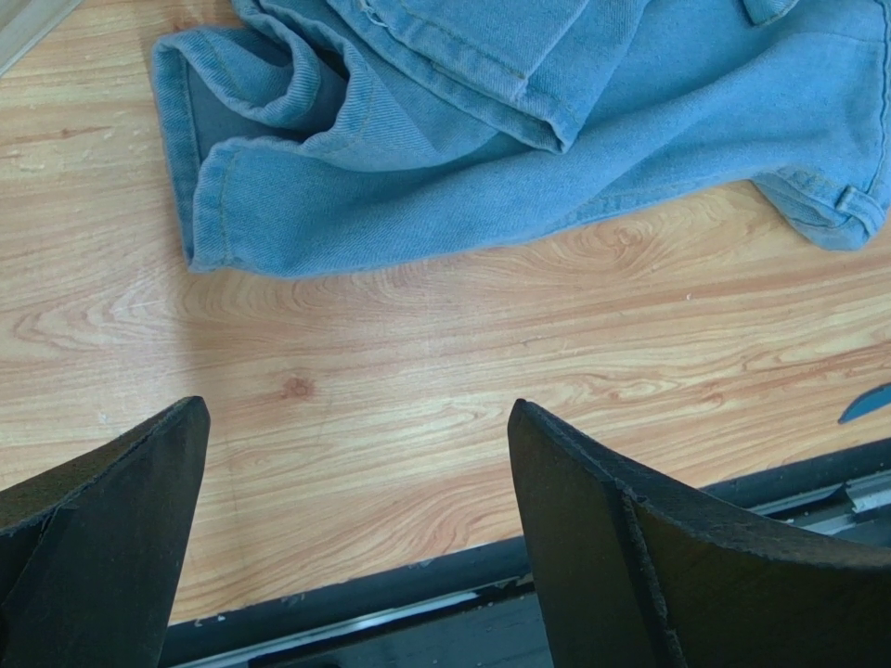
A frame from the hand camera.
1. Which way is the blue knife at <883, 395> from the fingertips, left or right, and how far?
right 35.3 centimeters
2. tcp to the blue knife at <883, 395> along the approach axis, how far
approx. 15.2 centimeters
